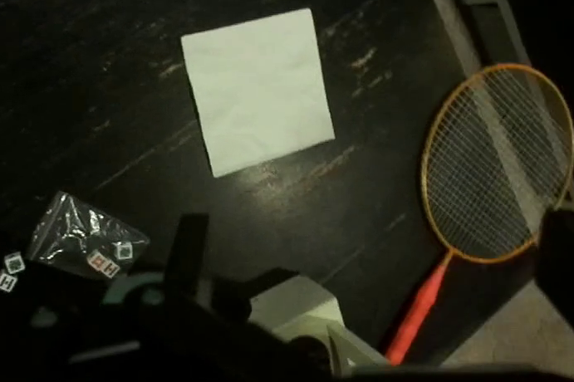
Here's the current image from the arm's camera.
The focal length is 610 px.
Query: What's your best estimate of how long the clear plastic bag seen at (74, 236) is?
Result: ~11.1 centimeters.
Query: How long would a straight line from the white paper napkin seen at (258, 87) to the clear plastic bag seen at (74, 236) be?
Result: ~26.8 centimeters.
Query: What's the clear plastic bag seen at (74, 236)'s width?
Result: ~7.2 centimeters.
